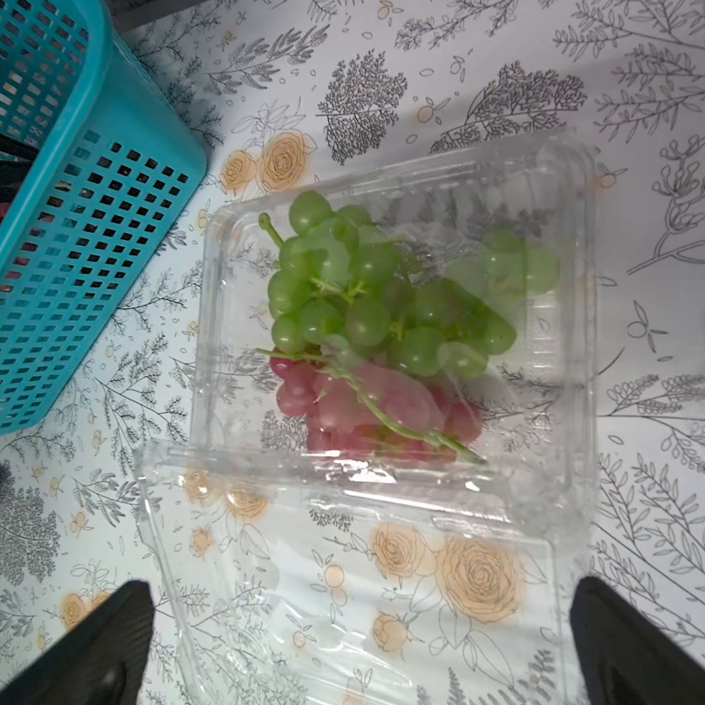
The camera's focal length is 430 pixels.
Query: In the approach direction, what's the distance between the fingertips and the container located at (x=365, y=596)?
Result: ~8.9 centimeters
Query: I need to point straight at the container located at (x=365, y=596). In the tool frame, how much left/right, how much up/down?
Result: right by 0.4 centimeters, then down by 12.0 centimeters
